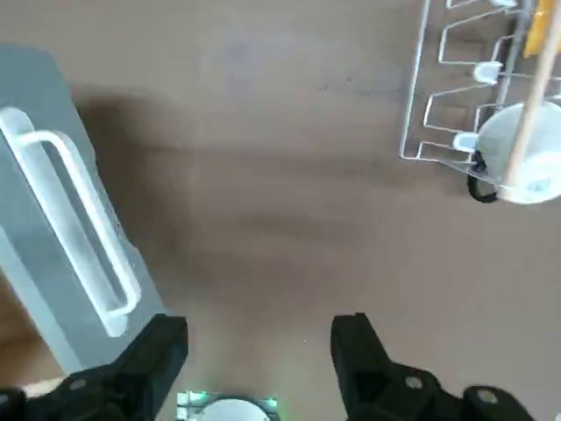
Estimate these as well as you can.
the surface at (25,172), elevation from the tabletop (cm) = 26.6
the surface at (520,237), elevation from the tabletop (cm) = 0.0
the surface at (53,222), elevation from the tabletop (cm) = 26.5
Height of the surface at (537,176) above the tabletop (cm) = 14.8
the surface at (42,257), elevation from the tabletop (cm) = 28.6
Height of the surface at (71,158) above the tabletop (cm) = 25.6
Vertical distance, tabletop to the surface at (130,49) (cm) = 0.0
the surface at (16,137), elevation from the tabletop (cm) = 26.1
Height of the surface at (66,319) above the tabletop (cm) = 29.5
